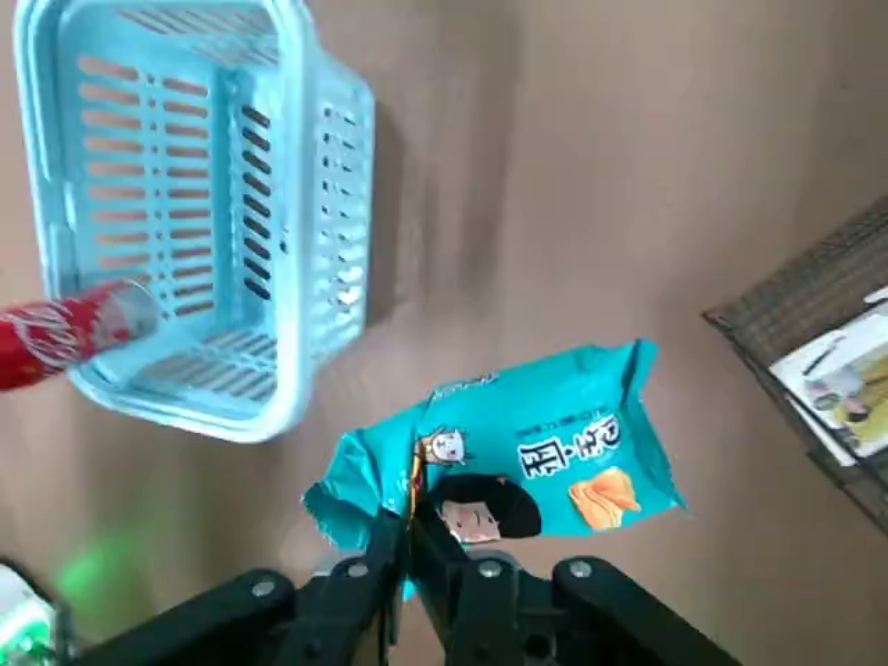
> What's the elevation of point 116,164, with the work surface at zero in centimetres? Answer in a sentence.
Its height is 12.6 centimeters.
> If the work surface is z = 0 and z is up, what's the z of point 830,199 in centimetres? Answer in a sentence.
Its height is 0.0 centimeters.
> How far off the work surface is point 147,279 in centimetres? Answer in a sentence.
Its height is 9.2 centimeters.
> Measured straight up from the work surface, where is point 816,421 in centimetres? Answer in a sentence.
It's 6.0 centimeters up.
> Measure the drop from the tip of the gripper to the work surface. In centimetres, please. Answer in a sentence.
I'd estimate 39.2 centimeters.
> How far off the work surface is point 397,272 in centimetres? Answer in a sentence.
Its height is 0.0 centimeters.
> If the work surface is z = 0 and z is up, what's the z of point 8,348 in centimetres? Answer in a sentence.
Its height is 24.1 centimeters.
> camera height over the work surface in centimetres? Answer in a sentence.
The camera is at 52.4 centimeters.
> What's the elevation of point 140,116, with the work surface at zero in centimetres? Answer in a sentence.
Its height is 10.6 centimeters.
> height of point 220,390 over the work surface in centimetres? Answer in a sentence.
Its height is 11.0 centimeters.
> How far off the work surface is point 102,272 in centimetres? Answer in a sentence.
It's 13.9 centimeters up.
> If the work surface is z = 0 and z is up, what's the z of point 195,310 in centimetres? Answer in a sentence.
Its height is 4.1 centimeters.
